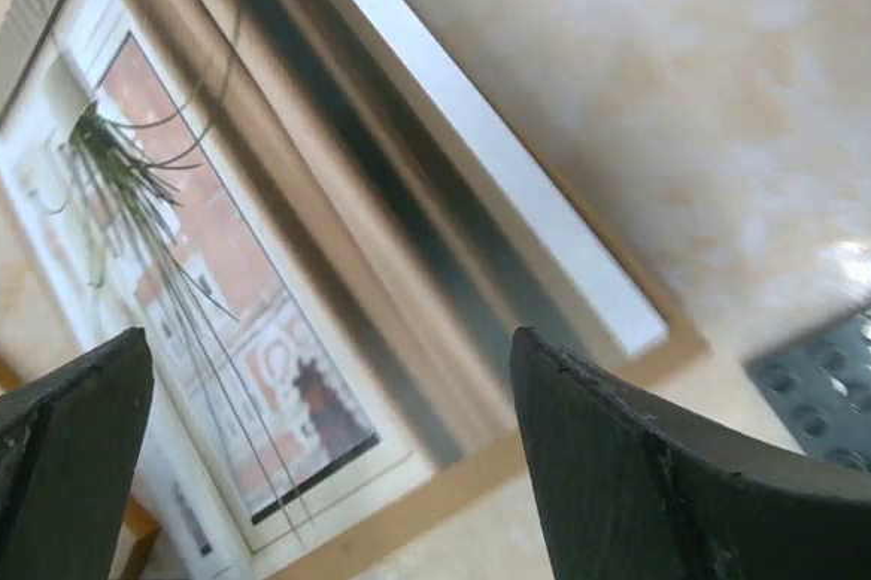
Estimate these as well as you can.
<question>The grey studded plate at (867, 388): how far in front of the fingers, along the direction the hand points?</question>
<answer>~1.9 centimetres</answer>
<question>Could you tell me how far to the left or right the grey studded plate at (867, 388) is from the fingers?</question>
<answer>Right 17.3 centimetres</answer>
